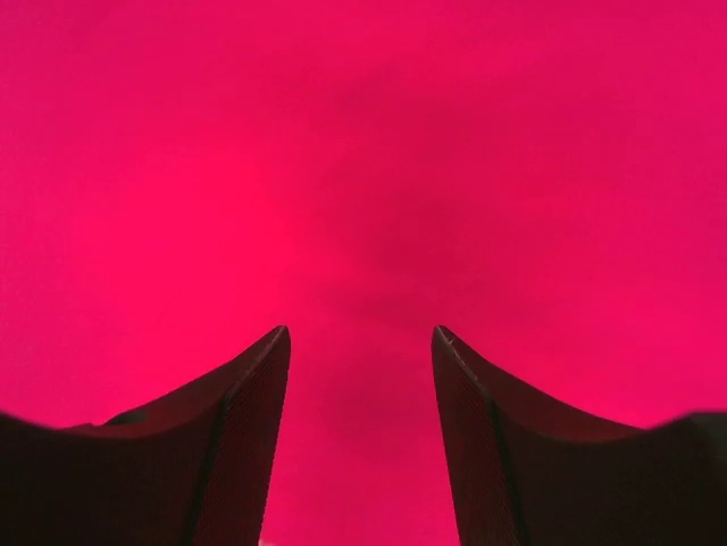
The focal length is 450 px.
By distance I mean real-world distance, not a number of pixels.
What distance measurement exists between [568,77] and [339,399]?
0.200 metres

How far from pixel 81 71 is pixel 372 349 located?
0.775ft

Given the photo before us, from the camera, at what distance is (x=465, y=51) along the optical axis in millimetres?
216

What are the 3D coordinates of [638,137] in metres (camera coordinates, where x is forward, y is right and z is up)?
(0.205, 0.128, 0.065)

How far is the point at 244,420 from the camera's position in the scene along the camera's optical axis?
92mm

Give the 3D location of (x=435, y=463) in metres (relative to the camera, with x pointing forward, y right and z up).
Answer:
(0.242, 0.039, -0.101)

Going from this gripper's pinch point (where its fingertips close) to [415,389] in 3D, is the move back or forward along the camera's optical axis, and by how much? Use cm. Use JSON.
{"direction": "forward", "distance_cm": 9.1}

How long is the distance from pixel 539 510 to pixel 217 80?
0.834 ft

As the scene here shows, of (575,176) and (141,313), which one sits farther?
(141,313)

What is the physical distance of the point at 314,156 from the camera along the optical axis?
238 millimetres

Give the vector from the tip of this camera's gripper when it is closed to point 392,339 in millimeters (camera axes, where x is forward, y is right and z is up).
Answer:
(91, 17, -14)

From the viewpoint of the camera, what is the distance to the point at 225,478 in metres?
0.080

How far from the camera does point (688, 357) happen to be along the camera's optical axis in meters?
0.211

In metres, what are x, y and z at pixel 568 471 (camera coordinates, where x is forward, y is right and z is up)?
(0.050, 0.023, -0.022)

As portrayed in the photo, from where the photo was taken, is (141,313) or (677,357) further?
(141,313)

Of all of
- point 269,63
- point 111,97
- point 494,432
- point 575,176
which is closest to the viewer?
point 494,432

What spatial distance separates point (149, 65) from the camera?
25.2 centimetres

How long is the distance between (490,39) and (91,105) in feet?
0.748

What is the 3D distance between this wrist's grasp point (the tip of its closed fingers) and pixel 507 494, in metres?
0.085

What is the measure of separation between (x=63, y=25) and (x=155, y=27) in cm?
6.2

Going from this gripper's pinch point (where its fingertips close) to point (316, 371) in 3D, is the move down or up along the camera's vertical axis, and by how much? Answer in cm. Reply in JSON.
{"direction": "down", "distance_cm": 3.3}

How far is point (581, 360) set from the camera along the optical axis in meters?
0.222

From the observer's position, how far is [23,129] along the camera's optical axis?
272 millimetres

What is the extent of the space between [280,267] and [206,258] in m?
0.045

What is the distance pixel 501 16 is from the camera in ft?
0.693

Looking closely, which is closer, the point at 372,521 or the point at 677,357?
the point at 677,357

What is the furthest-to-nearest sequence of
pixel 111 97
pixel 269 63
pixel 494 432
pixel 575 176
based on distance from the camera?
pixel 111 97 → pixel 269 63 → pixel 575 176 → pixel 494 432
